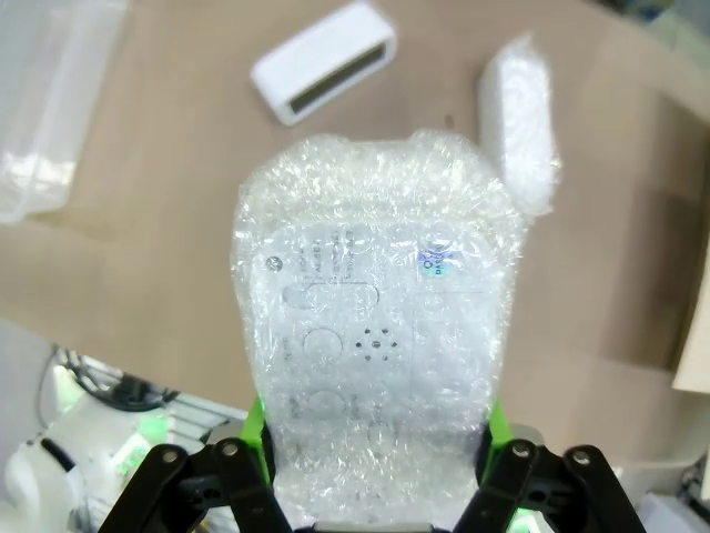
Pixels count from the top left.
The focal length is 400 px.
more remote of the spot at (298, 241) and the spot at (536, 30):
The spot at (536, 30)
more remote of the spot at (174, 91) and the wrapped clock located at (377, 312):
The spot at (174, 91)
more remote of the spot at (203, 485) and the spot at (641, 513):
The spot at (641, 513)
